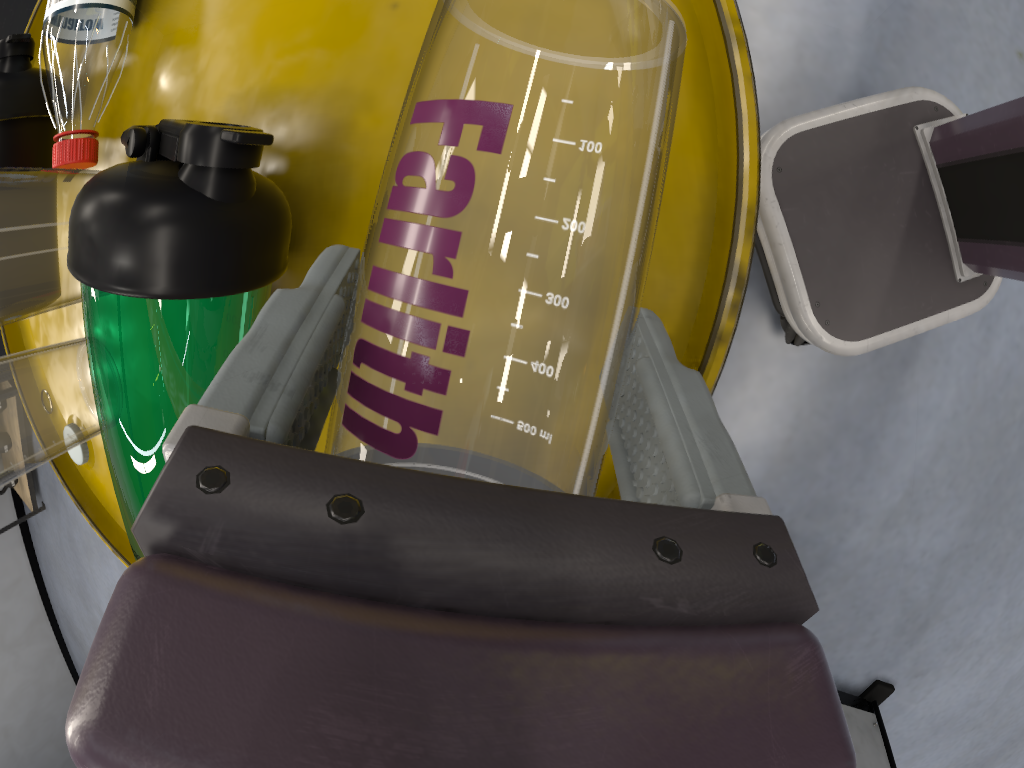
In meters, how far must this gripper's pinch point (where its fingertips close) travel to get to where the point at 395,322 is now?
0.050

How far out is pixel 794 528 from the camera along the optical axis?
105.9cm

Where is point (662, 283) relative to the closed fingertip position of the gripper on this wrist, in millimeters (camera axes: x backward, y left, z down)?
(-30, -62, -17)

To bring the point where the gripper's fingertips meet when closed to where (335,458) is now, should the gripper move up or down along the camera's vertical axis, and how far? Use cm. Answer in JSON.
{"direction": "down", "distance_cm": 3.0}

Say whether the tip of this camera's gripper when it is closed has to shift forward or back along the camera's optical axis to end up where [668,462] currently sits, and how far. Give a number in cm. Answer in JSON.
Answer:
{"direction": "back", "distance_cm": 4.9}

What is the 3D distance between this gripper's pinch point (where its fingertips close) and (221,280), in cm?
9.4

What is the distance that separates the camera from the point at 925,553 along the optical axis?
3.194ft

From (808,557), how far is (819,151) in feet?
3.032

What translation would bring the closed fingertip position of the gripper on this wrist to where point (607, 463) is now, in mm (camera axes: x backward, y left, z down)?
(-55, -46, 53)

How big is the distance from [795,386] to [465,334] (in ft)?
3.504

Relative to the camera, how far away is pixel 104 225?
126 mm

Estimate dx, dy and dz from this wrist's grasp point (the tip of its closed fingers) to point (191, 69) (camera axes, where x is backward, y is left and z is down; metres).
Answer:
(-0.054, 0.167, -0.151)

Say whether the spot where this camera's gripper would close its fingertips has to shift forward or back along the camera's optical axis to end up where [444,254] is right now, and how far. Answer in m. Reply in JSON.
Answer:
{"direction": "back", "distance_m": 0.052}

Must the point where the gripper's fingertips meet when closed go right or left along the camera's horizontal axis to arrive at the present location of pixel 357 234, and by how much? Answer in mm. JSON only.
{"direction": "left", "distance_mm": 59}

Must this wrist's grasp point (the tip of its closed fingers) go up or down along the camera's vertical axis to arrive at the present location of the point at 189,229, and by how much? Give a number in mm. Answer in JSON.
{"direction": "up", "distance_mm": 30}

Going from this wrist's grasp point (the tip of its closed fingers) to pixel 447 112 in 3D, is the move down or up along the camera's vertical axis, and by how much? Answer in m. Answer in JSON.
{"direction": "up", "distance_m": 0.036}

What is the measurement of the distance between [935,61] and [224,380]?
1330mm

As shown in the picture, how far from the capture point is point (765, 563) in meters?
0.068

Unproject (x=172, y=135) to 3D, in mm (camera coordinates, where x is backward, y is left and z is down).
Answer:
(-144, 123, -90)

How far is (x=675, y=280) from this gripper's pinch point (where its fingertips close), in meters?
0.075
